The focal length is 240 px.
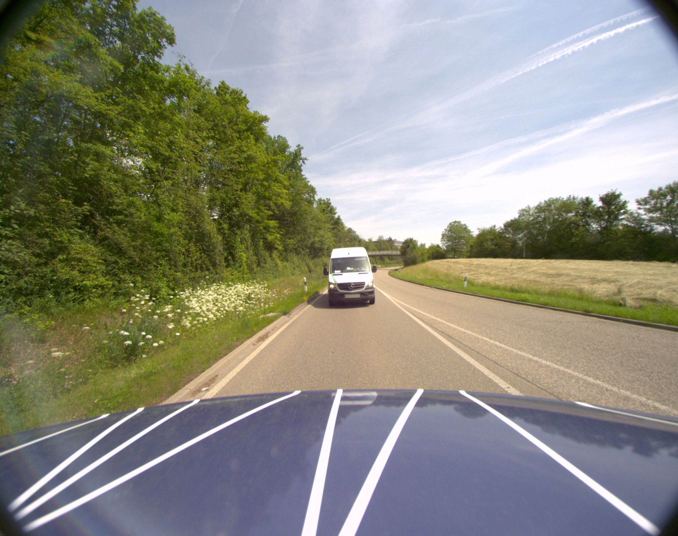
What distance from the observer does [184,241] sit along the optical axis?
30.7 feet

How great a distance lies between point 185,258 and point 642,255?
50.7m

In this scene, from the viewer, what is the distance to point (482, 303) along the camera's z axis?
1035 centimetres

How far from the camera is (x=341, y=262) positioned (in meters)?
11.3

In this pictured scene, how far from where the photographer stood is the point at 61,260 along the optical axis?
18.1ft

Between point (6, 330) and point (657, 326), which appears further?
point (657, 326)

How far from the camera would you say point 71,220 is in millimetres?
6057

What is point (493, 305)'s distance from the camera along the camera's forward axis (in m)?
9.79

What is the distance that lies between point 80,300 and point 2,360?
80.1 inches

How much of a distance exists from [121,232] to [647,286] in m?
19.9

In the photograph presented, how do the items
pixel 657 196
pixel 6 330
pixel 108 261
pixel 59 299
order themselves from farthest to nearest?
pixel 657 196 > pixel 108 261 > pixel 59 299 > pixel 6 330

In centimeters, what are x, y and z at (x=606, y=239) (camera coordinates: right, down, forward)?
(3920, -462, 3509)

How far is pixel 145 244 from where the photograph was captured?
753cm

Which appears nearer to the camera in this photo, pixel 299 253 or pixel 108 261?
pixel 108 261

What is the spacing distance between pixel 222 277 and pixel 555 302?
540 inches

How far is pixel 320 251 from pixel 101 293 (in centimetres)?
3656

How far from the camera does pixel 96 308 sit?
19.1ft

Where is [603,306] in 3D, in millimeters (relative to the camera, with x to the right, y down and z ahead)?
(9450, 1298, 8541)

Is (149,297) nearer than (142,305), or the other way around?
(142,305)

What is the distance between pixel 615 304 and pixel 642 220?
135 feet

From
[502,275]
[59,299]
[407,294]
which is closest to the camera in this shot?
[59,299]

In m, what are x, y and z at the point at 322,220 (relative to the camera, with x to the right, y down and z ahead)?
(-2.94, -8.37, 39.57)

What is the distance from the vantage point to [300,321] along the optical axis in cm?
793
